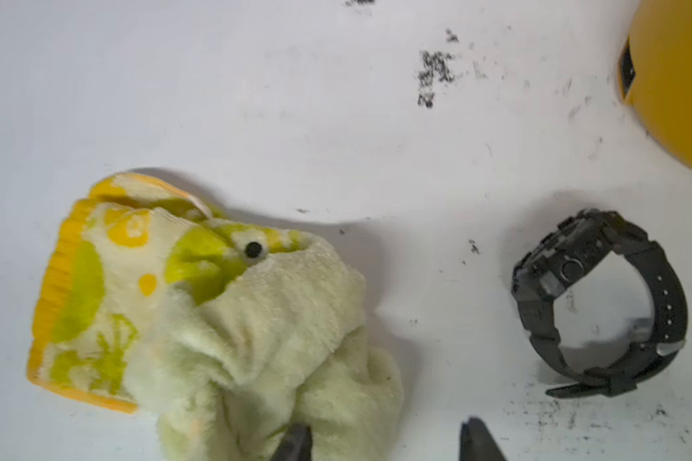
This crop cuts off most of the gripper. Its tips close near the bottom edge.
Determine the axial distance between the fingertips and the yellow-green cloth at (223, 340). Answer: Still 2.8 in.
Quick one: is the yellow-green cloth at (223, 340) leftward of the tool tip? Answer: yes
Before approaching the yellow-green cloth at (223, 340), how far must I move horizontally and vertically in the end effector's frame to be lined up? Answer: You'd move 2.6 in left and 1.6 in down.
